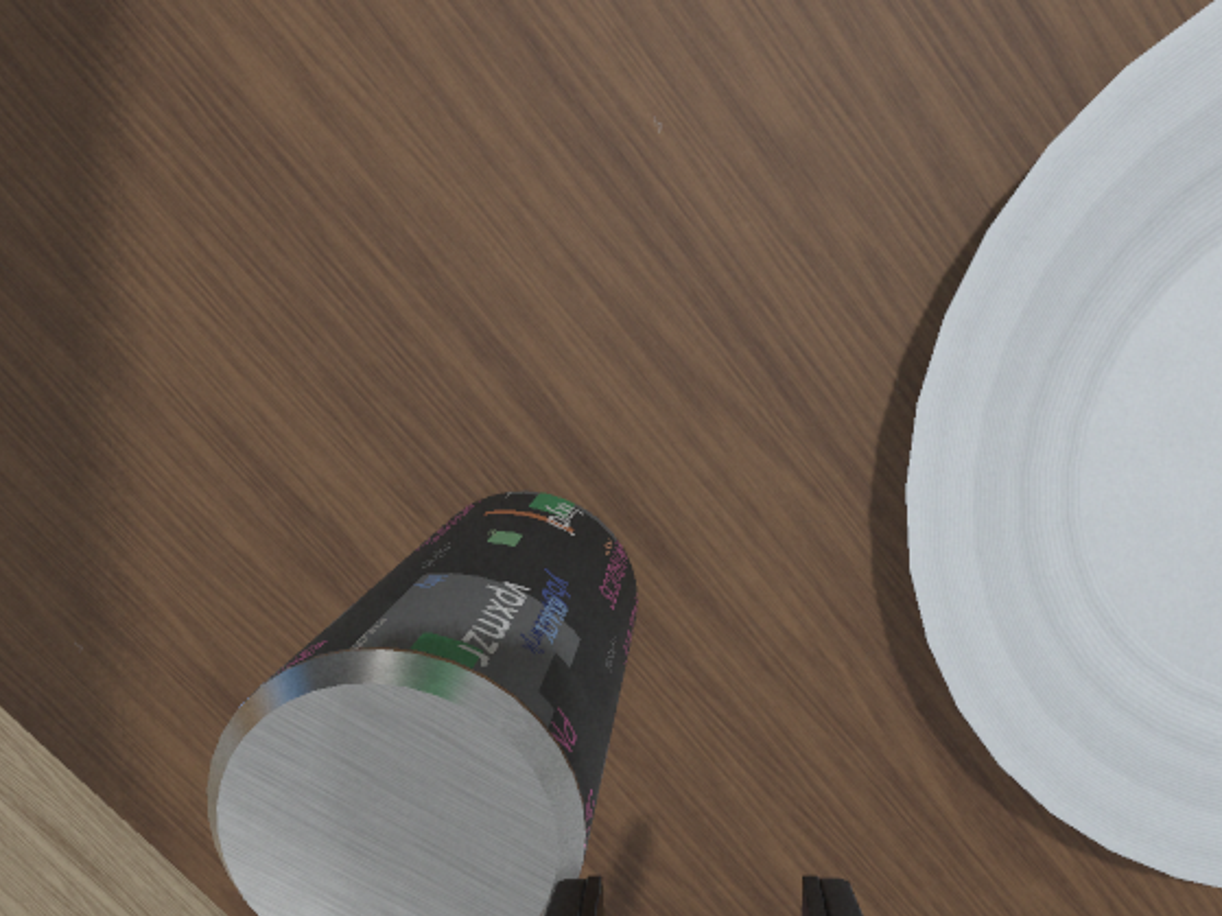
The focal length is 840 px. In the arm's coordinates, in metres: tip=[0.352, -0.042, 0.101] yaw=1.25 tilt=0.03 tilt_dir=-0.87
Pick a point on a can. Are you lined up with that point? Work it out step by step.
Can: pixel (433, 748)
Going straight down, the gripper lands at: (704, 566)
Offset right in the picture: about -0.043 m
Offset up in the picture: about 0.009 m (measured parallel to the ground, though from here the point appears below the landing spot)
Picture right, in the arm's axes = (cos(yaw), sin(yaw)) = (cos(1.25), sin(1.25)) = (0.315, 0.949)
Picture up, in the arm's axes = (-sin(yaw), cos(yaw)) = (-0.949, 0.315)
Move = offset right * picture right + offset up * picture up = -0.043 * (0.315, 0.949) + 0.009 * (-0.949, 0.315) = (-0.022, -0.038) m
Target = tip + move = (0.352, -0.042) + (-0.022, -0.038) = (0.330, -0.080) m
Distance to move = sqrt((-0.022)^2 + (-0.038)^2) = 0.044 m
Lined up (within 0.02 m)? 0.044 >= 0.02, so no
